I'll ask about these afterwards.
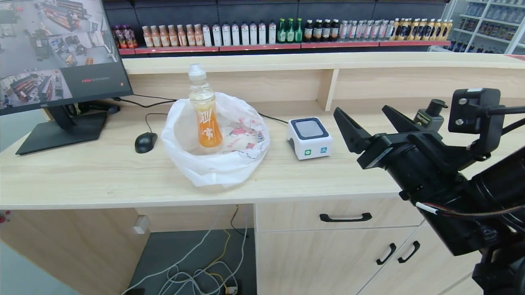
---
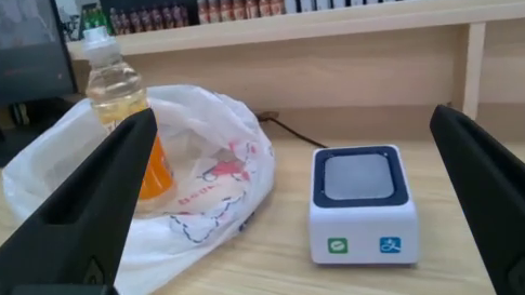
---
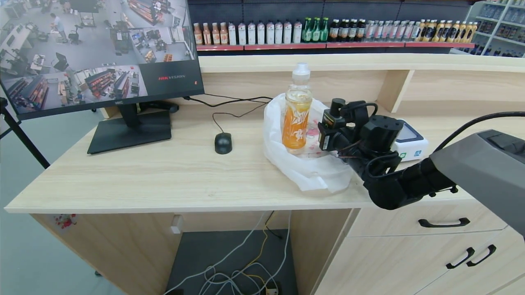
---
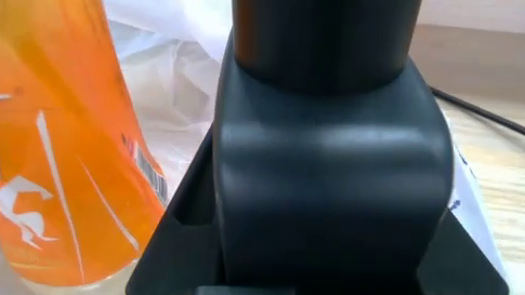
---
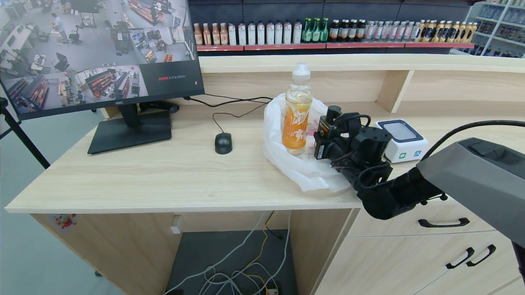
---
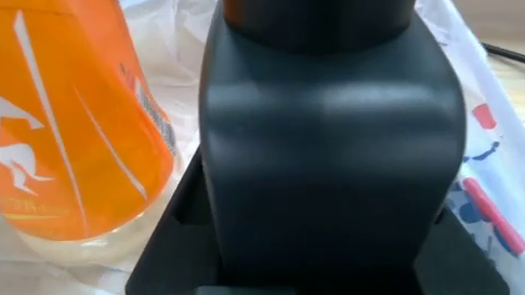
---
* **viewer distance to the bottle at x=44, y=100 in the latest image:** 9.4 centimeters.
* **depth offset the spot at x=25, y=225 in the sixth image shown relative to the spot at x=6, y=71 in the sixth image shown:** 3.6 centimeters.
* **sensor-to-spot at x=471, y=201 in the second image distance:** 10.1 centimeters.
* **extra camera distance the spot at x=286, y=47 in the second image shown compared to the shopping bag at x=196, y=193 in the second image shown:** 14.7 centimeters.
